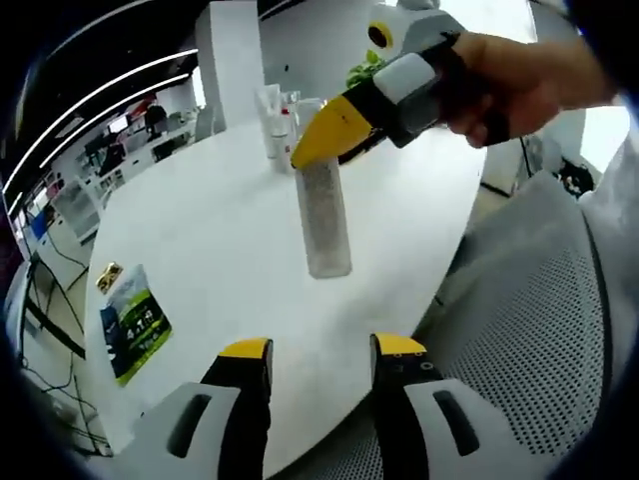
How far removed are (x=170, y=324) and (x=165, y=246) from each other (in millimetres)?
157

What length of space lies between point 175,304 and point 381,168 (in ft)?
1.392

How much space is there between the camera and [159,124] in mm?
2387

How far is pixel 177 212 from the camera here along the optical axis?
1.144 feet

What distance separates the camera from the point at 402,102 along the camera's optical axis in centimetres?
8.9

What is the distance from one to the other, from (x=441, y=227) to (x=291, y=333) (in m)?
0.234

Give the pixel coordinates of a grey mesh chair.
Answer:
[544, 310]

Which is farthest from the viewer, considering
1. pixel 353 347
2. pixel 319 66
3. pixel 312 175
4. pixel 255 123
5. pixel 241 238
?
pixel 319 66

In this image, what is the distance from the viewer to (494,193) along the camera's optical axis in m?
1.712

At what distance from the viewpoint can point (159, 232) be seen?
0.995 ft

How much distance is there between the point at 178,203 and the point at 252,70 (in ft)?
9.512

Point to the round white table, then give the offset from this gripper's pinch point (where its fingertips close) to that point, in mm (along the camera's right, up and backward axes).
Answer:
(220, 240), offset (-142, 50, -148)

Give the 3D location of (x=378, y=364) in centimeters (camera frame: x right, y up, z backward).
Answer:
(2.5, -5.5, -8.0)

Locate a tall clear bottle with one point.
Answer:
(325, 215)

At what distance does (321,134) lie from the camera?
10.4cm

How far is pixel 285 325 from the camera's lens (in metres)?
0.178

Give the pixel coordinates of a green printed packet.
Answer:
(133, 322)

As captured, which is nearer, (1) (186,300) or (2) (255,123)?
(1) (186,300)

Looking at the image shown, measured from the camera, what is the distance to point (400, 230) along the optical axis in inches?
10.35

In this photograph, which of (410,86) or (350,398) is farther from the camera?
(350,398)

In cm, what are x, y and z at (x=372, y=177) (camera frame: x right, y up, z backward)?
(9.3, 11.7, -37.7)
